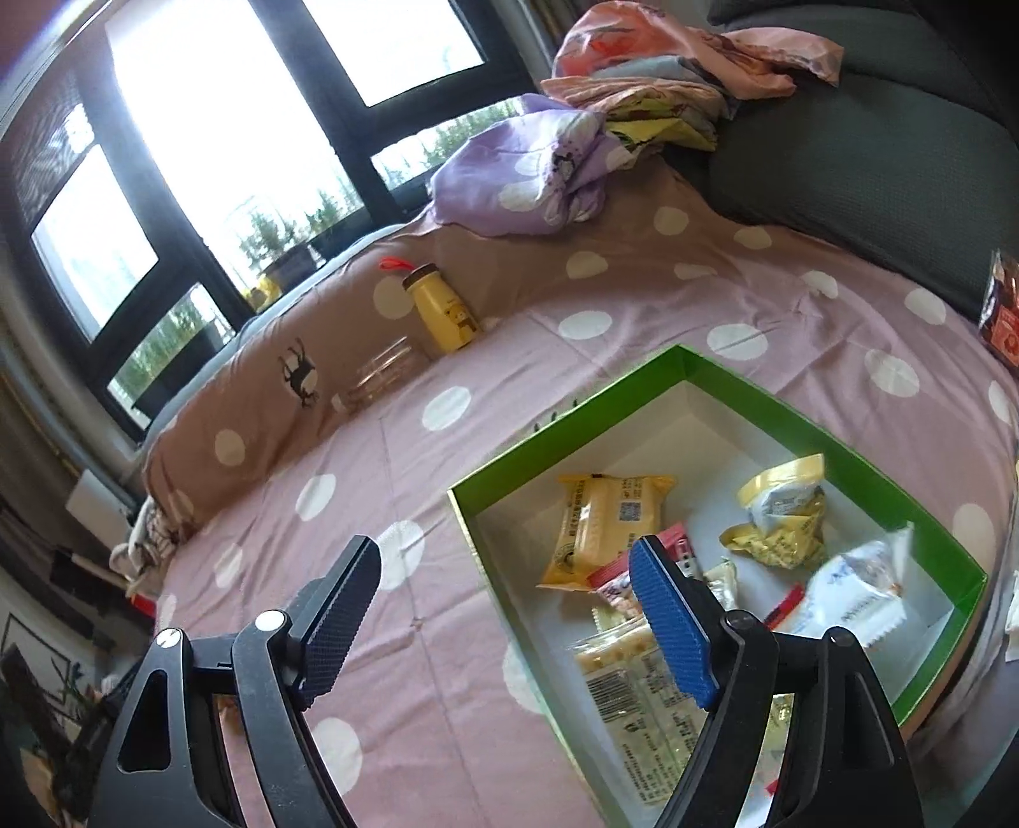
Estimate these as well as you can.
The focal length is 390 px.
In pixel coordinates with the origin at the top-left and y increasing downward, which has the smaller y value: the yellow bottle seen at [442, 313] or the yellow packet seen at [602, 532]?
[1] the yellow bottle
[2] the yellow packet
[1] the yellow bottle
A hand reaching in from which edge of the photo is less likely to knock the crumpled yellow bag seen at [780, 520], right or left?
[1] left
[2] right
[1] left
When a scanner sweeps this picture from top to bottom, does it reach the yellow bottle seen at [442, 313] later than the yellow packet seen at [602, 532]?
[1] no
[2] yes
[1] no
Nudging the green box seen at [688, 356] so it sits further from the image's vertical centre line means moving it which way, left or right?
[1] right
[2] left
[1] right
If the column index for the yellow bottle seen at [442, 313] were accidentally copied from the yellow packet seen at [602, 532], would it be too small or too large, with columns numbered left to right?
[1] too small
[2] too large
[2] too large
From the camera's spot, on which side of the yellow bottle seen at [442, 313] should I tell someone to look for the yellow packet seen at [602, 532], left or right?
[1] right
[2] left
[1] right
